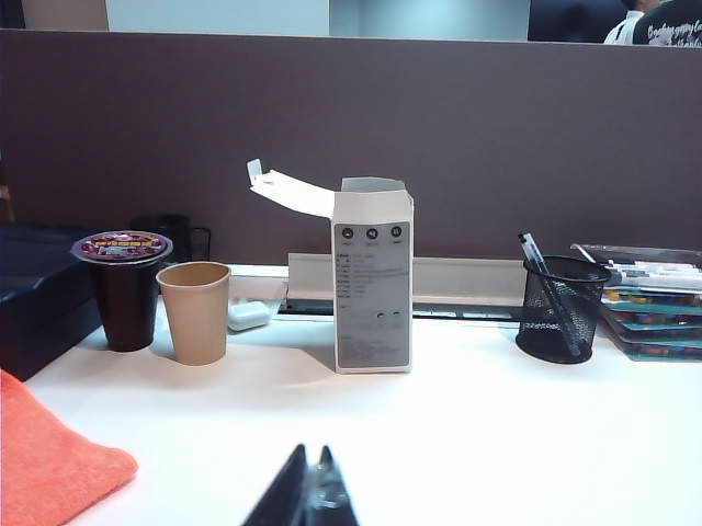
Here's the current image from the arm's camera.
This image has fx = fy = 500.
How far do the arm's fingertips sit from the orange cloth at (x=57, y=473)? 34.8 centimetres
